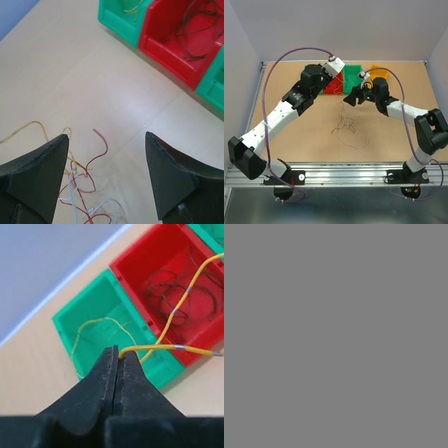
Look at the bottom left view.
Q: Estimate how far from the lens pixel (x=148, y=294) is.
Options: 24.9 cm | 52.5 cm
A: 52.5 cm
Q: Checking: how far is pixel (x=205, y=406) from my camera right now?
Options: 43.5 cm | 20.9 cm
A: 43.5 cm
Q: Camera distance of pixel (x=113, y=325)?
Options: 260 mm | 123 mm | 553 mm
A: 553 mm
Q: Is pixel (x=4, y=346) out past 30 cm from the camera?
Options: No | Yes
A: Yes
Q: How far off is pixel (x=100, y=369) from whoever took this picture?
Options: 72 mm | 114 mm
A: 114 mm
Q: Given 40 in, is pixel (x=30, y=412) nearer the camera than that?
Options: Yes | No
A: Yes
